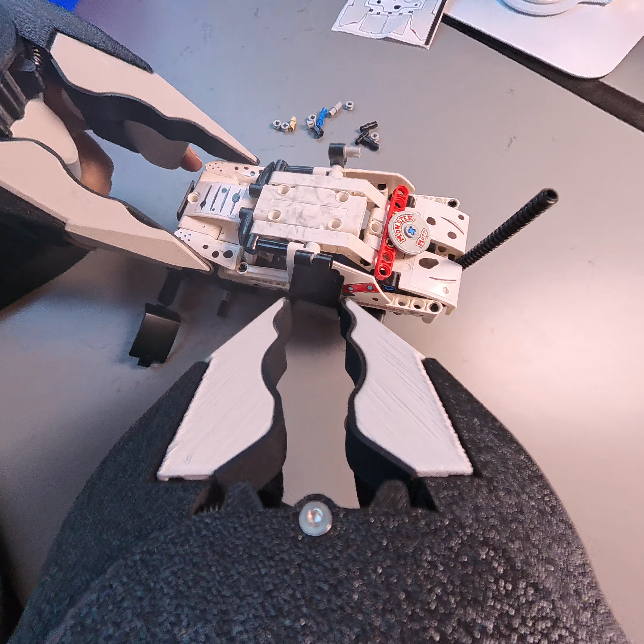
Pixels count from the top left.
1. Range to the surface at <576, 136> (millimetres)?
268 mm
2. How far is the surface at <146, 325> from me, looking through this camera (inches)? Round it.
8 in
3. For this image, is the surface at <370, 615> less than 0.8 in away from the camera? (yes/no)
no
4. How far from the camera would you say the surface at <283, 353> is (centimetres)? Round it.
10 cm
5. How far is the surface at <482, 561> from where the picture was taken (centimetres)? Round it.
5 cm
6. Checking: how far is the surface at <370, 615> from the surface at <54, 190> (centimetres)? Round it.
19 cm
